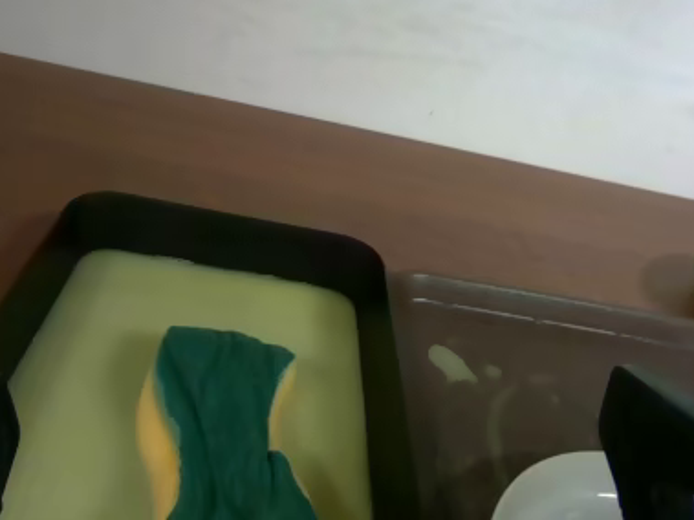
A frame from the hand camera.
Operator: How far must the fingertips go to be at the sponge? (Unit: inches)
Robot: About 7.3 in
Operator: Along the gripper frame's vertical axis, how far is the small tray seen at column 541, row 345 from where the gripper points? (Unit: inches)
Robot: Down 7.5 in
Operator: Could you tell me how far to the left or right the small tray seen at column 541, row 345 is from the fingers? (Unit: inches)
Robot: Right 5.9 in
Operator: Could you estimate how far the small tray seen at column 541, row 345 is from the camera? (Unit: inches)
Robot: About 15.4 in
